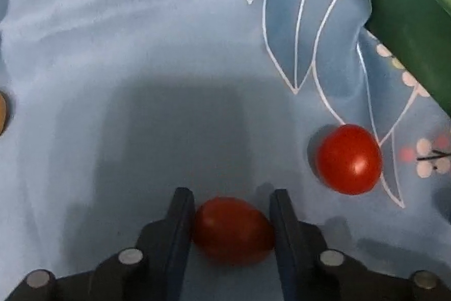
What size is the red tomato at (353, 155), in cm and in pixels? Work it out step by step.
Actual span ≈ 2.8 cm
Endpoints: (332, 188), (369, 132)
Span in the image = √((369 - 332)² + (188 - 132)²) = 67 px
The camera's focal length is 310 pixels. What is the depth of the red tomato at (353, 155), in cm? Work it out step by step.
Distance from the camera = focal length · actual span / span in the image = 310 · 2.8 / 67 = 13.0 cm
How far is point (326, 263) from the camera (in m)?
0.074
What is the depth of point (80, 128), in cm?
13.7
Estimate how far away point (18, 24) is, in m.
0.130
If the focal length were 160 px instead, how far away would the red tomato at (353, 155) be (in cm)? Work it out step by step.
Distance from the camera = focal length · actual span / span in the image = 160 · 2.8 / 67 = 6.7 cm
